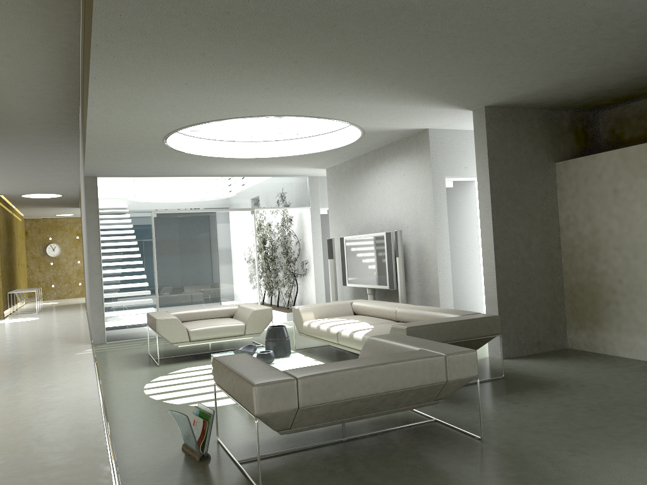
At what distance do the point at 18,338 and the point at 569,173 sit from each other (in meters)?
9.65

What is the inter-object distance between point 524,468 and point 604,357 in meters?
3.17

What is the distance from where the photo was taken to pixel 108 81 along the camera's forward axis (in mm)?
4416

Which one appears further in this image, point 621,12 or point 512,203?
point 512,203

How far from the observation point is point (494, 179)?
600cm

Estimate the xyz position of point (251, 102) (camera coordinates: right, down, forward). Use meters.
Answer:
(-0.68, -1.32, 5.28)

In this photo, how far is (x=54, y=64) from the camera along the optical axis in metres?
5.62

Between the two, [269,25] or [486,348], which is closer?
[269,25]

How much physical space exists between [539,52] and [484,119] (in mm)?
1627

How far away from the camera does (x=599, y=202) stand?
5.84 metres

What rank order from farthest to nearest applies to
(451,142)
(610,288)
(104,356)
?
(104,356) > (451,142) > (610,288)

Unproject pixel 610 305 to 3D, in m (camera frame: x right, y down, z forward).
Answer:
(2.96, 0.65, 5.78)

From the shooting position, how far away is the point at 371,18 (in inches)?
139

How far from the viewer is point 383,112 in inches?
236

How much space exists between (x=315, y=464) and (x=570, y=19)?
3.30 meters

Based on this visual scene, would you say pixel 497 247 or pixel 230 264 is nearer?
pixel 497 247

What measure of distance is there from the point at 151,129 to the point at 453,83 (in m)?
3.22

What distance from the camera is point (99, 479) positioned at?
329cm

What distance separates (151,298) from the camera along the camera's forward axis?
9.36 m

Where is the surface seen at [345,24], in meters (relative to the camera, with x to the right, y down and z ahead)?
(0.14, -1.40, 3.59)

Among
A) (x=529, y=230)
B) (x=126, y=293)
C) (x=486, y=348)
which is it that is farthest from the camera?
(x=126, y=293)

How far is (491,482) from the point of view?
2920mm

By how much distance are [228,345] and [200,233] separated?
2.47m
